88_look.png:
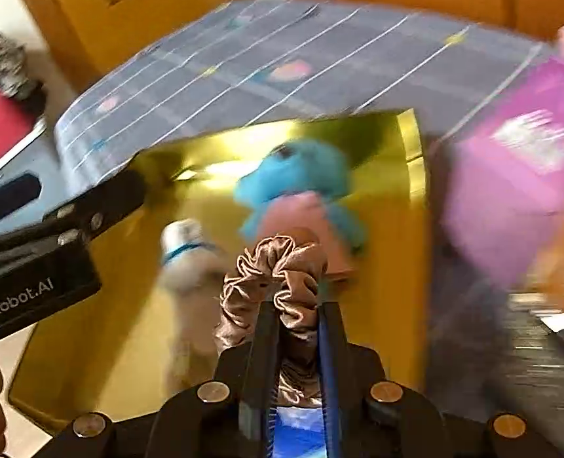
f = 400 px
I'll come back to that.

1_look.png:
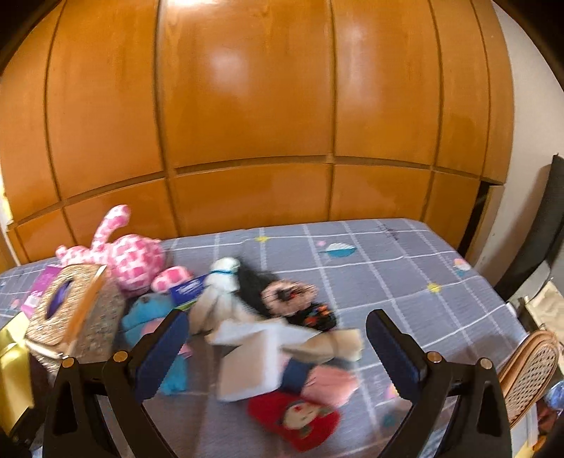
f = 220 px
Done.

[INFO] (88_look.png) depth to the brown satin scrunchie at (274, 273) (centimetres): 12
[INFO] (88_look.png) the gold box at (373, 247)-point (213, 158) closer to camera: gold box at (373, 247)
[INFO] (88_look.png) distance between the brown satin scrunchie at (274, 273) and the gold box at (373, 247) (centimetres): 17
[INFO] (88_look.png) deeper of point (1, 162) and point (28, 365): point (1, 162)
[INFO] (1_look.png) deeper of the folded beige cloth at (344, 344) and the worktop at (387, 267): worktop
